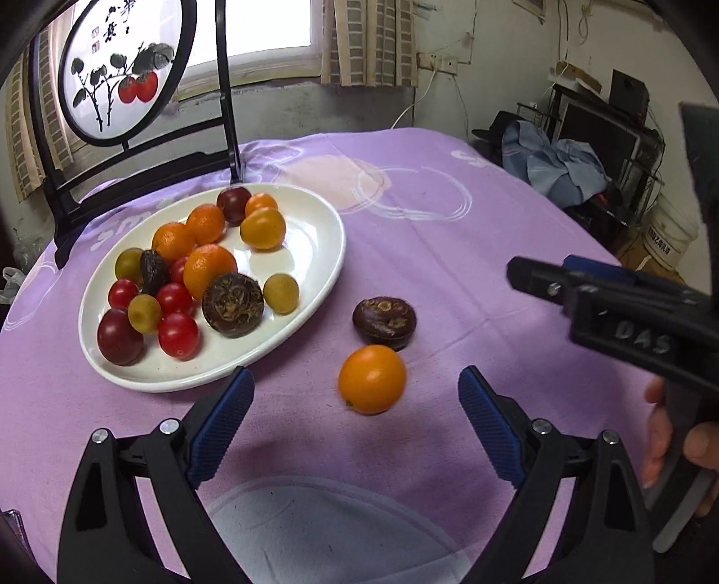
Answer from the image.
| the orange at (373, 376) width estimate | 4 cm |
| the purple cloth at (403, 493)–the white plate at (310, 254) distance | 19 cm |
